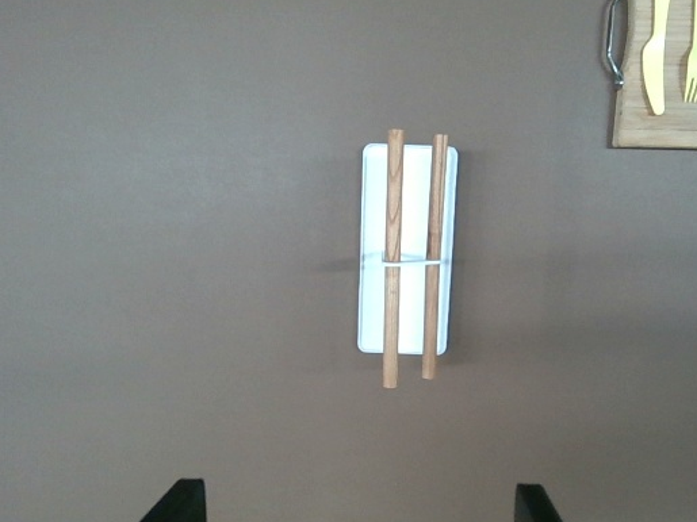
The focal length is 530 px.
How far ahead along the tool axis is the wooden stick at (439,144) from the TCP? 34.2 centimeters.
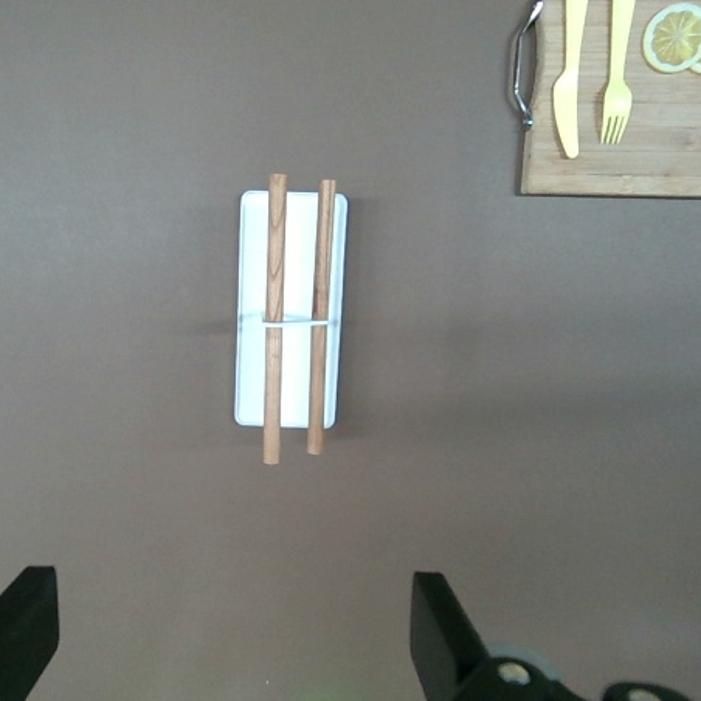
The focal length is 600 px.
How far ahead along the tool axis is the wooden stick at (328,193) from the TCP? 35.5 centimeters.
